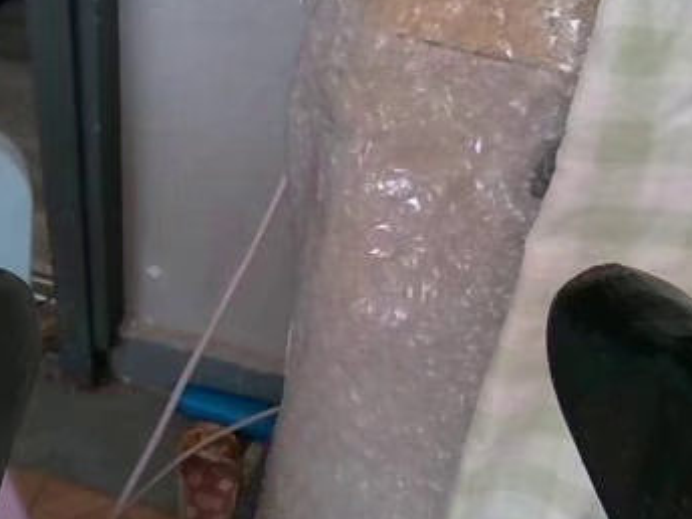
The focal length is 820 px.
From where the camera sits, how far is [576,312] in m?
0.104

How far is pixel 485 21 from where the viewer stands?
22.1 centimetres

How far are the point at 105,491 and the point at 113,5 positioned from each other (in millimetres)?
563

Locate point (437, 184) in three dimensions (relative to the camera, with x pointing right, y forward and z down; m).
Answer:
(0.026, 0.244, -0.022)

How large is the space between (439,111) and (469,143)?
1.3 centimetres

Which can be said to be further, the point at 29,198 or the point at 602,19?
the point at 29,198

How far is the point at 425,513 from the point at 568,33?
0.549 feet

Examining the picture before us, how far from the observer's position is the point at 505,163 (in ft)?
0.764

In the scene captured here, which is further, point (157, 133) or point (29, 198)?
point (157, 133)

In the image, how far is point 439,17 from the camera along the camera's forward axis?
0.737 ft

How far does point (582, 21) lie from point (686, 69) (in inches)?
1.09

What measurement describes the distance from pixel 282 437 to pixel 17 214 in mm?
192

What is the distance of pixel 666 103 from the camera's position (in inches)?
8.42

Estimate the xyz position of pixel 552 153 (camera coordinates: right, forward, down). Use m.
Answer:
(0.055, 0.228, -0.029)

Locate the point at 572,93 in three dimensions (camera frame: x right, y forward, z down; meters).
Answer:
(0.058, 0.220, -0.043)

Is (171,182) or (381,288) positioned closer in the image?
(381,288)

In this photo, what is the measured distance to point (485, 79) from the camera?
227 mm

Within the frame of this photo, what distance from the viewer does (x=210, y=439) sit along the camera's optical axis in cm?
93.4

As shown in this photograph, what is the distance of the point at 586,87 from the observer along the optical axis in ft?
0.718

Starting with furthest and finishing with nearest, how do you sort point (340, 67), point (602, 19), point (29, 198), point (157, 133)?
point (157, 133)
point (29, 198)
point (340, 67)
point (602, 19)

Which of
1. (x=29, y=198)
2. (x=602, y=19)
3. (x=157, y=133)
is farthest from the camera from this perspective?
(x=157, y=133)

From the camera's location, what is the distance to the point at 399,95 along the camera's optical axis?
0.241m

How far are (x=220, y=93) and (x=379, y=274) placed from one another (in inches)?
25.56
